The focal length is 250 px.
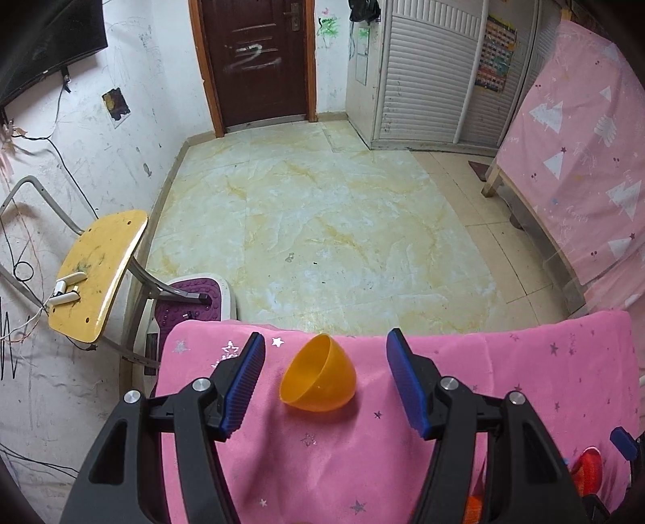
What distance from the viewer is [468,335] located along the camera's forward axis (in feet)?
0.509

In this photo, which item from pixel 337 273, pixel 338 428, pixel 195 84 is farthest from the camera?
pixel 195 84

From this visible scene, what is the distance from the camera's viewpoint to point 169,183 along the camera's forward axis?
56.14 inches

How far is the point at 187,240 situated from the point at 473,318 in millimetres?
1470

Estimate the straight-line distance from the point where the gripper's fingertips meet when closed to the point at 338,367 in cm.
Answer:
2.3

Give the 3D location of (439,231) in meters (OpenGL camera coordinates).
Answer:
(0.613, 0.229, -1.208)

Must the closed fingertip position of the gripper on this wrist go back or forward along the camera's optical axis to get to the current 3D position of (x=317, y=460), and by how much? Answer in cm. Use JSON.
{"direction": "back", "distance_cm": 1.9}

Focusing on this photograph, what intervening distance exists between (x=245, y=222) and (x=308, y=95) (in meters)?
1.328

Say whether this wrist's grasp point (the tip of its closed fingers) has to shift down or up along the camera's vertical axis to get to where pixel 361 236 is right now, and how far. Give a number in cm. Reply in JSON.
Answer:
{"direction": "up", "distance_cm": 21.9}

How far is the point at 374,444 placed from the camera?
0.116m

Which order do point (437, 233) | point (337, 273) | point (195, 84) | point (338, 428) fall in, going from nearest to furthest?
1. point (338, 428)
2. point (337, 273)
3. point (437, 233)
4. point (195, 84)

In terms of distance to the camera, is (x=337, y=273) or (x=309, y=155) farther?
(x=309, y=155)

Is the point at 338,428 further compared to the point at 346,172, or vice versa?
the point at 346,172

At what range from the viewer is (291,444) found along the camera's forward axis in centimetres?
11.7

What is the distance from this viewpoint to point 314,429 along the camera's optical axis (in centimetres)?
12.2

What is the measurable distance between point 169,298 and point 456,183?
178.9 cm

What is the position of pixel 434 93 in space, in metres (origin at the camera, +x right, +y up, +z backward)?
(0.759, 1.245, -1.238)

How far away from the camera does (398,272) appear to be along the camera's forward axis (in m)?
1.075

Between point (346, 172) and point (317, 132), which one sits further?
point (317, 132)

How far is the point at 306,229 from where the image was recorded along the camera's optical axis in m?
1.205

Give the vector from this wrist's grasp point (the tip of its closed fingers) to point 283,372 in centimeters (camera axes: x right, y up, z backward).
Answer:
(-2.4, -2.4, -0.9)

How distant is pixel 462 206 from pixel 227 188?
4.807 feet

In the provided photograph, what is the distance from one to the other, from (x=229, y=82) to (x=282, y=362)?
2.190 m

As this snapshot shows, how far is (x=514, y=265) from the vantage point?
3.605 ft

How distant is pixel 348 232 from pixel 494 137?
1.816m

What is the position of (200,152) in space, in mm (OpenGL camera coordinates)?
(-1016, 1012, -1679)

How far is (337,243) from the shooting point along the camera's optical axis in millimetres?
1161
